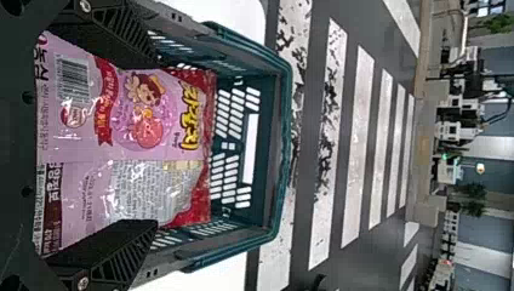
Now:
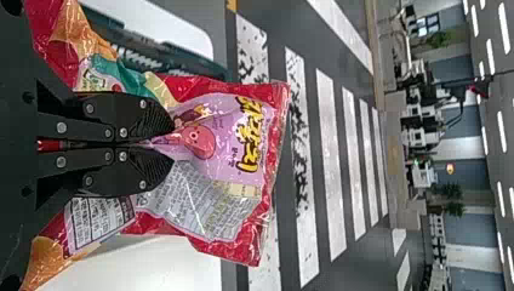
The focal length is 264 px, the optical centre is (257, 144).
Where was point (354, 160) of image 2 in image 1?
[381, 149]
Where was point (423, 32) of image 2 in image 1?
[484, 12]
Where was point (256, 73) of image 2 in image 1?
[295, 45]
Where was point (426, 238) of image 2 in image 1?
[437, 232]
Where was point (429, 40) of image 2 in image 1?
[488, 23]
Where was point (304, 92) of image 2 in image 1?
[343, 71]
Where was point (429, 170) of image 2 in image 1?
[457, 166]
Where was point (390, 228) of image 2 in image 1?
[405, 220]
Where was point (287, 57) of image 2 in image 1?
[331, 30]
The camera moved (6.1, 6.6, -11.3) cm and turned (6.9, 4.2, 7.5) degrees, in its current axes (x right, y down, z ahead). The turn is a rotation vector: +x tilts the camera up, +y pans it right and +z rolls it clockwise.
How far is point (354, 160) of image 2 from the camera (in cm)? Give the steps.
Same point in image 1: (381, 149)
Lens distortion: small
With the camera's turn undone = (381, 149) rotated by (-6.9, -4.2, -7.5) degrees = (360, 166)
Parallax in x = 360 − 354 = 6 px, too small to triangulate
Depth ≈ 406.0 cm
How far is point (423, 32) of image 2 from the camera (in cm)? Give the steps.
Same point in image 1: (484, 12)
Lens distortion: small
With the camera's turn undone = (484, 12) rotated by (-6.9, -4.2, -7.5) degrees = (427, 32)
Parallax in x = 427 − 423 = 4 px, too small to triangulate
Depth ≈ 1273.9 cm
